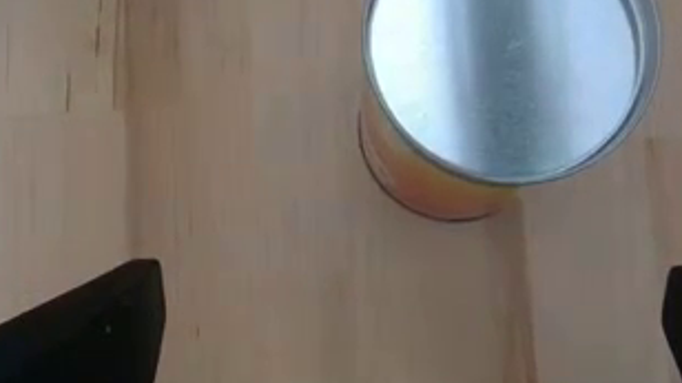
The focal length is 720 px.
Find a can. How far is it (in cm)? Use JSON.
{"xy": [510, 14], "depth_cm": 16.4}
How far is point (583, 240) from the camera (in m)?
0.252
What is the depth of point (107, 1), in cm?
26.1
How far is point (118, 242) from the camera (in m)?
0.248
